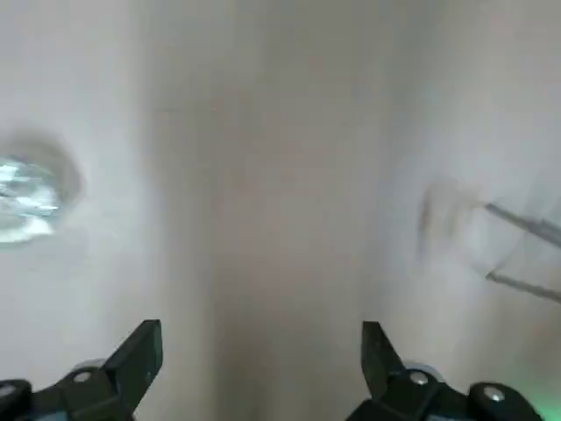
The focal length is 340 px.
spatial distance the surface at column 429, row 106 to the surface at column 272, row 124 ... 7.6 inches
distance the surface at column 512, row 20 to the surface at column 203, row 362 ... 21.8 inches
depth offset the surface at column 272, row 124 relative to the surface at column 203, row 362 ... -2.9 inches
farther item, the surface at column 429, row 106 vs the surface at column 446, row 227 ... The surface at column 446, row 227
